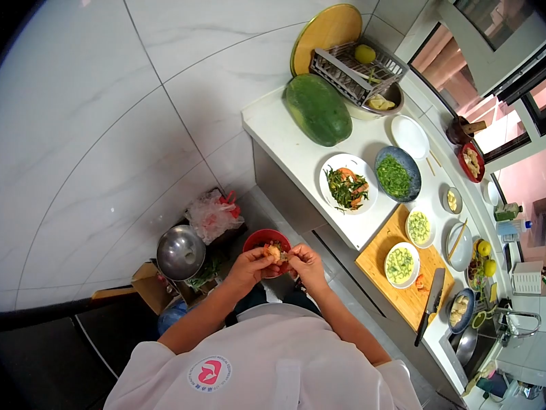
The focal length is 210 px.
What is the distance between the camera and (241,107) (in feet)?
2.119

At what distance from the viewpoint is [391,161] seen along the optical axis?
0.635m

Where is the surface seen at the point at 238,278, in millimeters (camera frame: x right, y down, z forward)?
(-75, 156, 427)

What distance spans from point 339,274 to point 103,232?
4.623ft

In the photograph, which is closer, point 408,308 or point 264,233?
point 408,308

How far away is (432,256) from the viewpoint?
600mm

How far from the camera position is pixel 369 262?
0.580 metres

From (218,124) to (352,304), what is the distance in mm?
1530

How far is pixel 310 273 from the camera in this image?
423mm

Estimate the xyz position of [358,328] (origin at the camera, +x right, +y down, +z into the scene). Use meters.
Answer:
(0.174, 0.257, 0.354)

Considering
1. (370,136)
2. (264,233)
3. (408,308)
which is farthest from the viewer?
(264,233)

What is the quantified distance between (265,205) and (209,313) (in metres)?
1.170

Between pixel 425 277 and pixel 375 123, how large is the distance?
2.048ft

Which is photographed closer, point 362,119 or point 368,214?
point 368,214

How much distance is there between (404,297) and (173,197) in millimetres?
1045

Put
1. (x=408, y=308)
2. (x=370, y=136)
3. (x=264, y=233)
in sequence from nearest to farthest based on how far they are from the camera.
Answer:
1. (x=408, y=308)
2. (x=370, y=136)
3. (x=264, y=233)

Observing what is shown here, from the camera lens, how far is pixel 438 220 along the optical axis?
2.170 ft

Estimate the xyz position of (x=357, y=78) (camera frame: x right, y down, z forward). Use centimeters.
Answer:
(23.8, -37.5, 49.5)

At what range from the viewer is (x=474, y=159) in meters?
0.545

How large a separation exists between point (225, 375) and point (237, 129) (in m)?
0.727

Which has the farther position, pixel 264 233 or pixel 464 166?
pixel 264 233

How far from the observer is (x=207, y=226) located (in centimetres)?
89.4

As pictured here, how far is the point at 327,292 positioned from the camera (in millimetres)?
402
